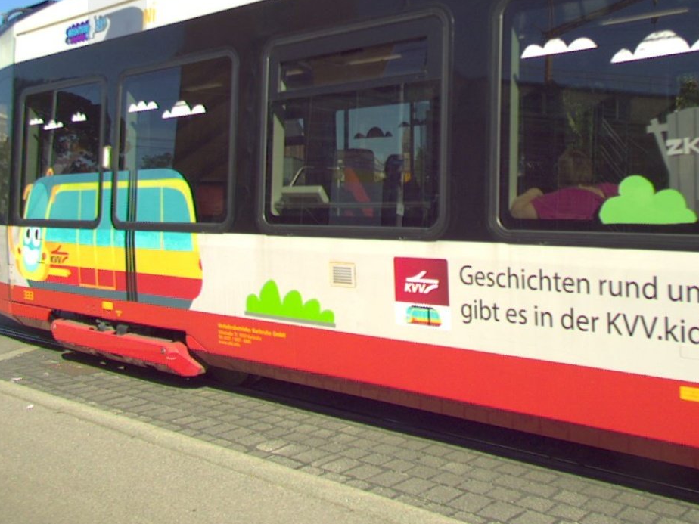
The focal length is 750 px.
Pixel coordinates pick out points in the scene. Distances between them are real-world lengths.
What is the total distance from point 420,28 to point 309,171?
117cm

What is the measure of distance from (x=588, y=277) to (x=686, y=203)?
1.79ft

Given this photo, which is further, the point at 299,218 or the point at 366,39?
the point at 299,218

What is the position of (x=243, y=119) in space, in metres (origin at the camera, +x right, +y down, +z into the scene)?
(-1.24, -1.63, 8.83)

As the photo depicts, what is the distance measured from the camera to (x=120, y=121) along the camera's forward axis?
19.4 ft

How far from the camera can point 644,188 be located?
3.44m

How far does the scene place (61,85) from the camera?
6730mm

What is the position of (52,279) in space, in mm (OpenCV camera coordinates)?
(-2618, 134, 6843)

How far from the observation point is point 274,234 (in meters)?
4.90

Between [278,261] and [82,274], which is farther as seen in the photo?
[82,274]

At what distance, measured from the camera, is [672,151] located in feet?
10.7

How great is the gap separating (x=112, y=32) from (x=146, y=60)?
77 cm

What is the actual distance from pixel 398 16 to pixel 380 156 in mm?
1089

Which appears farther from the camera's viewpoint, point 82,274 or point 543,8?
point 82,274

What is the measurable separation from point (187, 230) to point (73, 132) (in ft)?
8.45

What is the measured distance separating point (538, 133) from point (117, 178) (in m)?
3.76

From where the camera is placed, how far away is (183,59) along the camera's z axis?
5.47m

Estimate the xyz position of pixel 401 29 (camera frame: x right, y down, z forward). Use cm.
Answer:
(29, -127, 413)

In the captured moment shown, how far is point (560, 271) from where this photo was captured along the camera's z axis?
11.6 ft

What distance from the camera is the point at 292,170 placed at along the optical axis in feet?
15.5

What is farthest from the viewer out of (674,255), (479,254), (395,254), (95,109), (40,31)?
(40,31)

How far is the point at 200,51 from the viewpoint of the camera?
17.7 feet

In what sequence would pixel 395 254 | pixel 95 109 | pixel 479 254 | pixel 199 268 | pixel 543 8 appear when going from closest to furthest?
pixel 543 8 → pixel 479 254 → pixel 395 254 → pixel 199 268 → pixel 95 109
